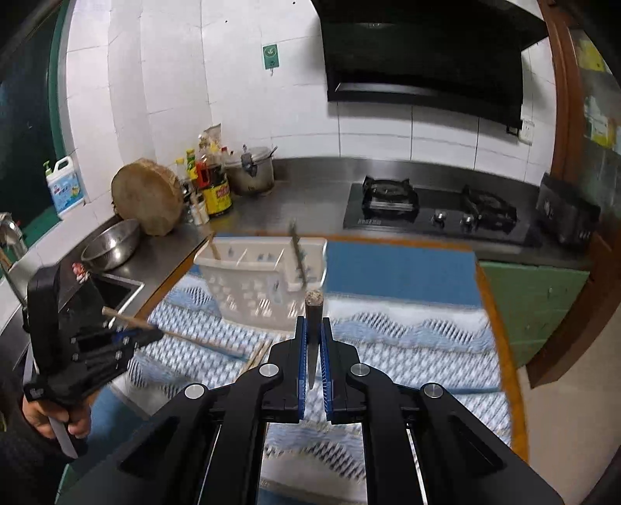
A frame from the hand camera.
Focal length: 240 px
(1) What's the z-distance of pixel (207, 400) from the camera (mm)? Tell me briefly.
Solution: Roughly 63 mm.
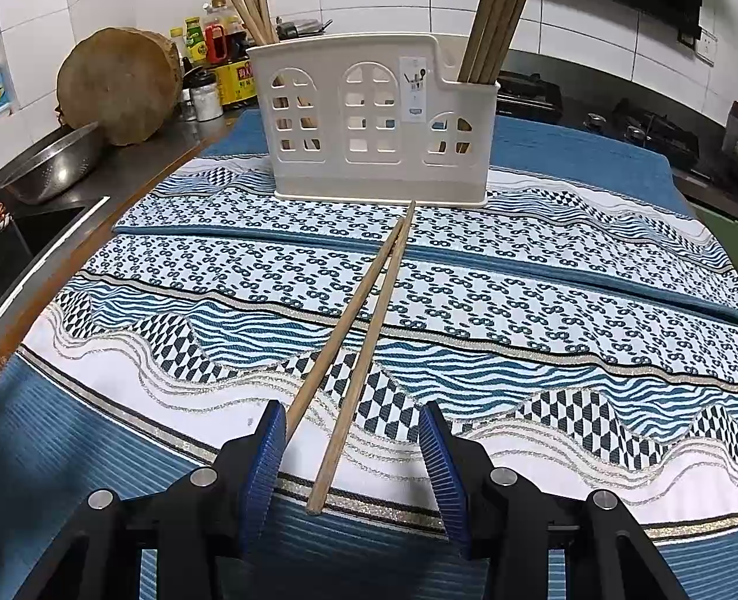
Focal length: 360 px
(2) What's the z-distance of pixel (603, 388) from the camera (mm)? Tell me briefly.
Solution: Roughly 163 mm.
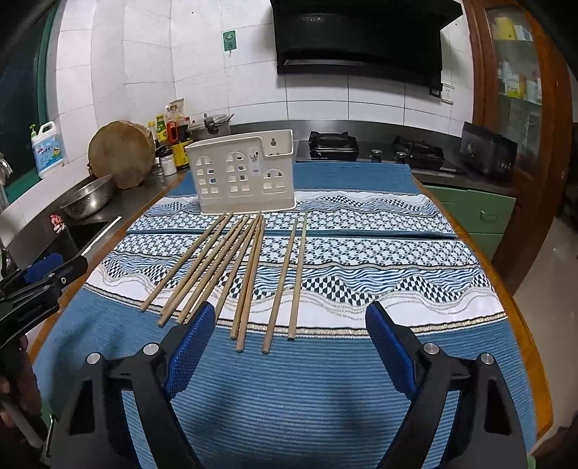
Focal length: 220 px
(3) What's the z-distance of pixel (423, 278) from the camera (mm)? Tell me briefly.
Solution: Roughly 254 mm.
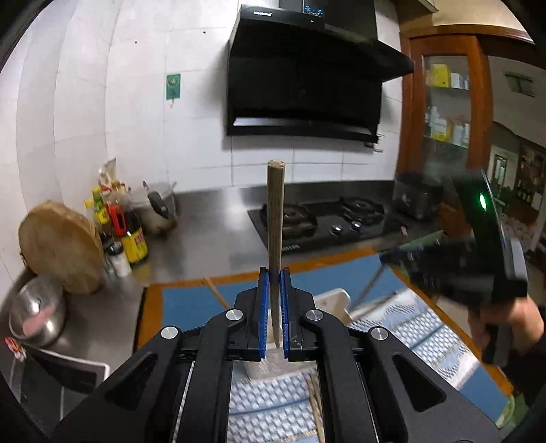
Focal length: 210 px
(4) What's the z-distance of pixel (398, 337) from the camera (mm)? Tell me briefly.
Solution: Roughly 369 mm.
